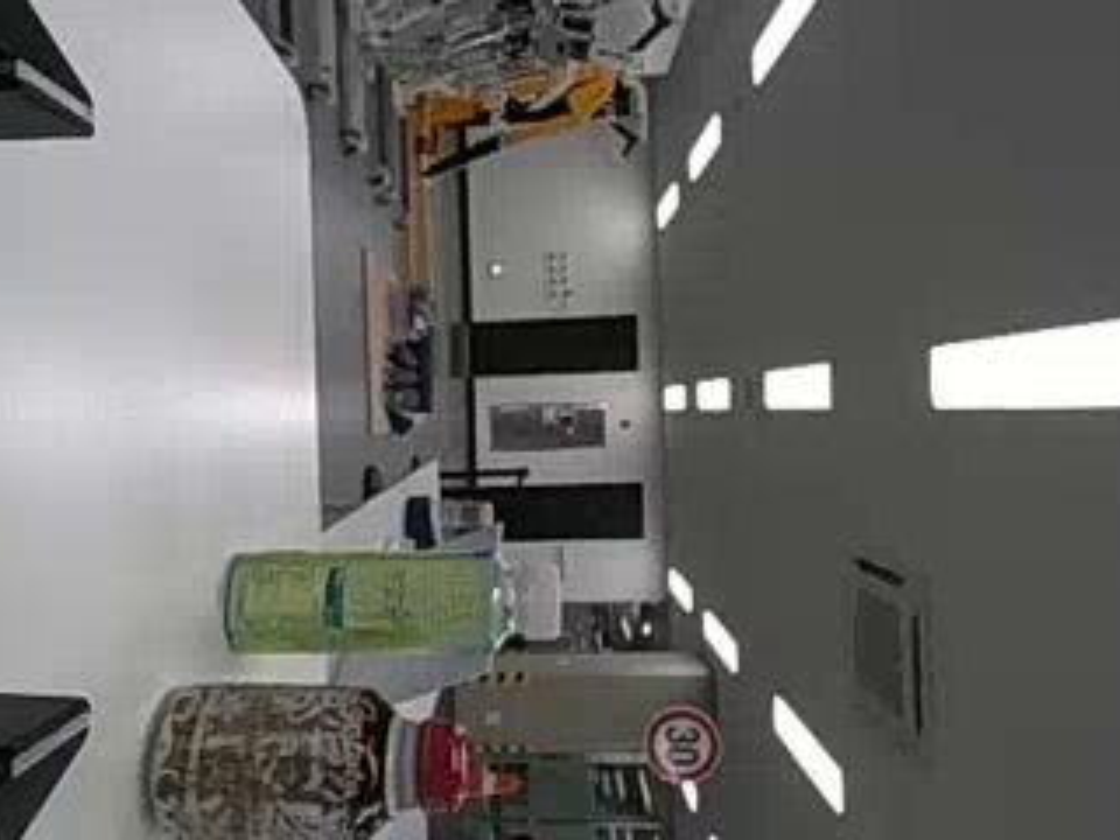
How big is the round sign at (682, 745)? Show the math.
Actual span ≈ 45.9 cm
Edge pixels: (682, 705), (682, 782)
Apparent span = 782 - 705 = 77 px
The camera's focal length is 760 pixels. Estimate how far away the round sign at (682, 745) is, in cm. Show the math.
Distance = focal length · actual span / apparent span = 760 · 45.9 / 77 = 453.0 cm
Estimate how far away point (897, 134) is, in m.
3.751
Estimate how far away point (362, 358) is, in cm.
455.2
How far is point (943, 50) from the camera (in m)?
3.308
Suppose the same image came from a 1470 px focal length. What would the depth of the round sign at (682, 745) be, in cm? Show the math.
Distance = focal length · actual span / apparent span = 1470 · 45.9 / 77 = 876.3 cm
